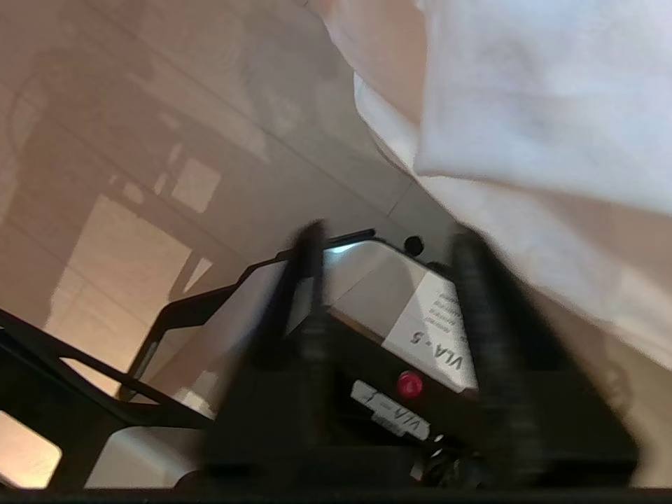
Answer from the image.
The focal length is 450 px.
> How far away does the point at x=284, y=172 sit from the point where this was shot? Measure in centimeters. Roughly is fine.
82
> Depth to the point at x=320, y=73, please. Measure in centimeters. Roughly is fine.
79
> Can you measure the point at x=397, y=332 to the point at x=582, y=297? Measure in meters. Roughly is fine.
0.20
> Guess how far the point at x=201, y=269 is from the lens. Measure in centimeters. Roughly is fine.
86
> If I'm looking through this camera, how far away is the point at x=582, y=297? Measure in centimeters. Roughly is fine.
37
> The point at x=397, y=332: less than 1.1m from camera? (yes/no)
Yes.
